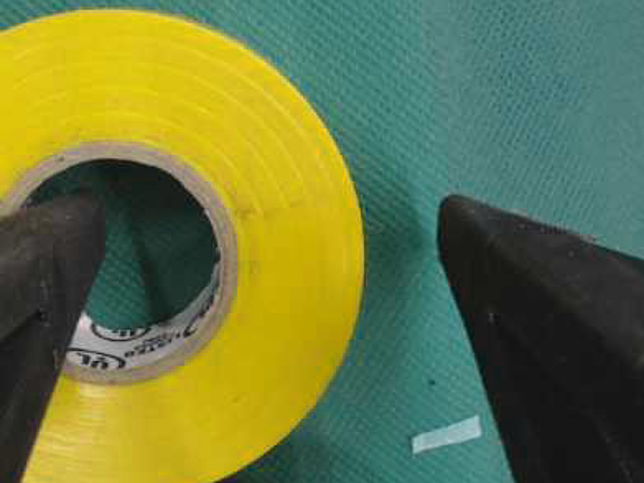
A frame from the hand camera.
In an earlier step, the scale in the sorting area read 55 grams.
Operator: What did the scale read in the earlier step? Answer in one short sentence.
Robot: The scale read 55 grams.
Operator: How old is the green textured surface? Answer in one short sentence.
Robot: I can't tell from the photo how old the green surface is.
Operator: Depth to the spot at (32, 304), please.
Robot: Estimated at 13.2 centimetres.
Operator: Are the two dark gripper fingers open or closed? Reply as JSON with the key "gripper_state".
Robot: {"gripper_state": "open"}
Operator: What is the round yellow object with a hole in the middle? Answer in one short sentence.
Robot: It is a roll of yellow tape.
